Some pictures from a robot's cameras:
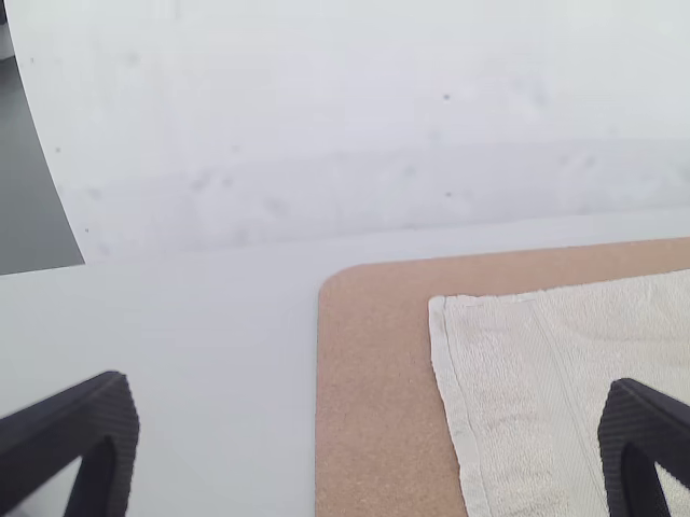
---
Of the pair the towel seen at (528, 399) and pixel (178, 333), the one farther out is pixel (178, 333).
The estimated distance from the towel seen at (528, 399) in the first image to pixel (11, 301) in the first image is 49.4 cm.
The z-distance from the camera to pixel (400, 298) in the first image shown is 46.7 cm.
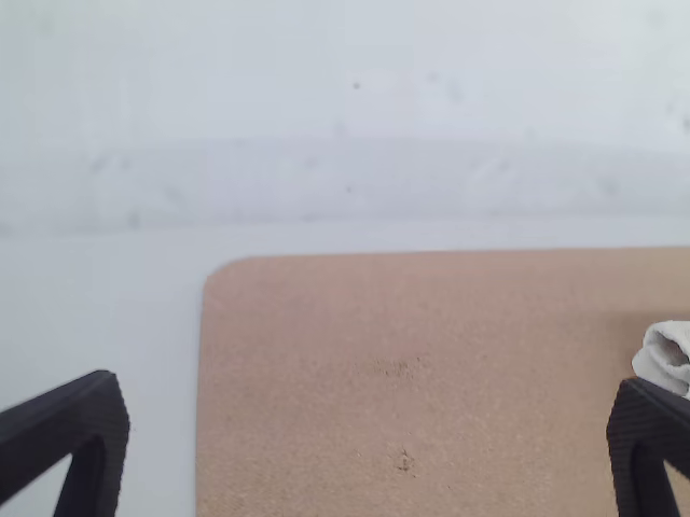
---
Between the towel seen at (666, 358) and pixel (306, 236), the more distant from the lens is pixel (306, 236).
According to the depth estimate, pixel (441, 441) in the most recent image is 34.0 cm from the camera.
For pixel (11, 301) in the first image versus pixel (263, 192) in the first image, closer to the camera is pixel (11, 301) in the first image.
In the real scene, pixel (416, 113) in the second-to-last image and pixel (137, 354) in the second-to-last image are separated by 47.6 cm, point to point.
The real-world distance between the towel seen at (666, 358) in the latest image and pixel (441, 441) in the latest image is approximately 16.7 cm.
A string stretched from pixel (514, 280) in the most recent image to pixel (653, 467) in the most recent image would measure 37.6 cm.
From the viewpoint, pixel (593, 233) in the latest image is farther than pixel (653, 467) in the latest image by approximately 43.2 cm.
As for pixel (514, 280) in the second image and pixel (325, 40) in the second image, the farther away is pixel (325, 40) in the second image.
